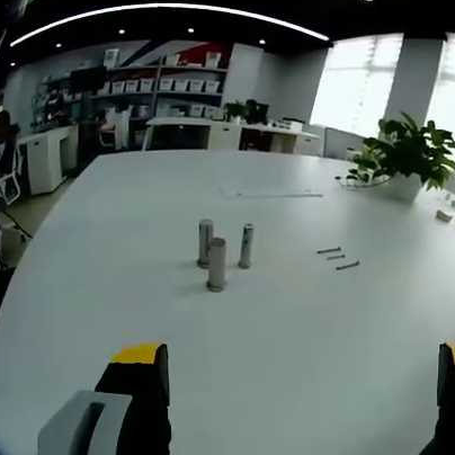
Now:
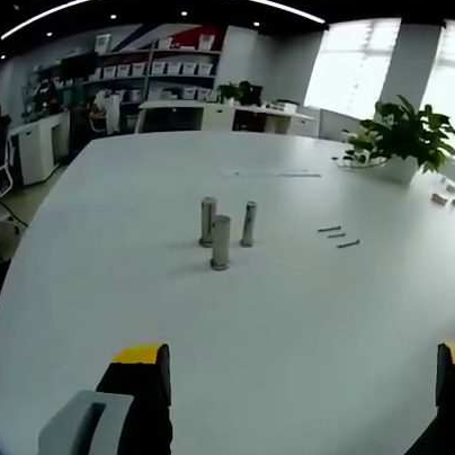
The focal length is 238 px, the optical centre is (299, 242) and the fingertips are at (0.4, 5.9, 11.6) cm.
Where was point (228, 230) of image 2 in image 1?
[224, 253]
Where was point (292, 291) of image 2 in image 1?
[288, 313]
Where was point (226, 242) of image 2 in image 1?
[222, 264]
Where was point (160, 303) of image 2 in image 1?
[158, 320]
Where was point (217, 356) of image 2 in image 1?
[212, 374]
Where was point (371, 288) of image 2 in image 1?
[369, 310]
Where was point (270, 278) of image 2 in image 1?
[267, 300]
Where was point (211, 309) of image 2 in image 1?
[206, 329]
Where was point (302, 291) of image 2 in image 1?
[298, 313]
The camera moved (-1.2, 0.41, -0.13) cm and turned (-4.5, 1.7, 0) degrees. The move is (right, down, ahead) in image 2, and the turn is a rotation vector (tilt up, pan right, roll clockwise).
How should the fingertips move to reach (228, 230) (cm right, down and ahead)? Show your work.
In image 1: (224, 253)
Lens distortion: small
With the camera's turn undone = (224, 253) rotated by (4.5, -1.7, 0) degrees = (216, 234)
Shift in x = 216 − 228 = -12 px
Pixels from centre = 216 − 299 = -83 px
Depth = (focal length × move right − pixels from centre × move ahead) / shift = (238 × (-1.2) − (-83) × (-0.13)) / (-12) = (-285.6 − 10.79) / (-12) = -296.39 / (-12) = 24.7 cm
Right of the camera ≈ -7.6 cm
Down from the camera ≈ -1.3 cm
From the fingertips = (right, down, depth) − fingertips = (-7.6, -1.3, 24.7) − (0.4, 5.9, 11.6) = (-8.0, -7.2, 13.1) cm
Would the fingertips close on that exact spot? no
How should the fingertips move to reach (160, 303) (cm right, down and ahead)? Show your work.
In image 1: (158, 320)
Lens distortion: too large to triangulate
Estimated depth ≈ 21.1 cm
Right of the camera ≈ -14.4 cm
Down from the camera ≈ 6.3 cm
From the fingertips = (right, down, depth) − fingertips = (-14.4, 6.3, 21.1) − (0.4, 5.9, 11.6) = (-14.8, 0.4, 9.5) cm
Would the fingertips close on that exact spot? no
